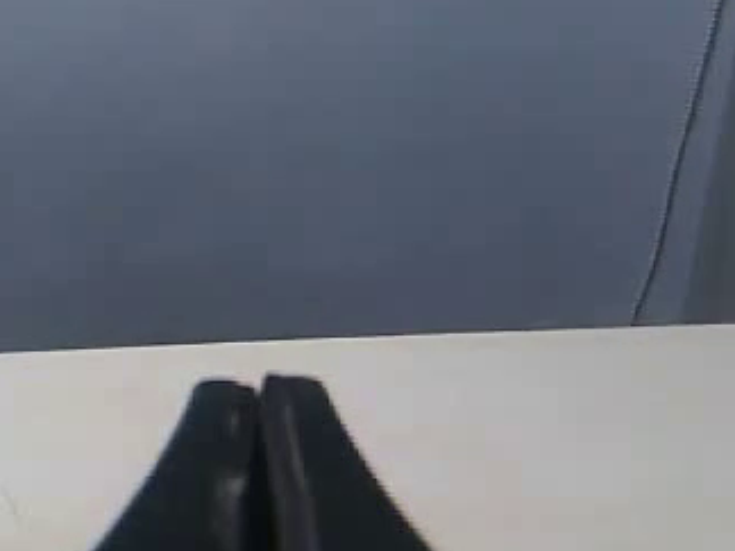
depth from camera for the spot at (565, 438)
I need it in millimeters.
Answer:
Roughly 661 mm.
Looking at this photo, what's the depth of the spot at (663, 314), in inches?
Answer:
I'd say 42.6 in.
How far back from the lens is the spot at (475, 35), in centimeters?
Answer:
Roughly 90.8 cm.
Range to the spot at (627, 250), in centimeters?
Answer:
Roughly 104.1 cm from the viewpoint.
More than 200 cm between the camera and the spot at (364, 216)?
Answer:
no
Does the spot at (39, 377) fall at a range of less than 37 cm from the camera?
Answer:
no
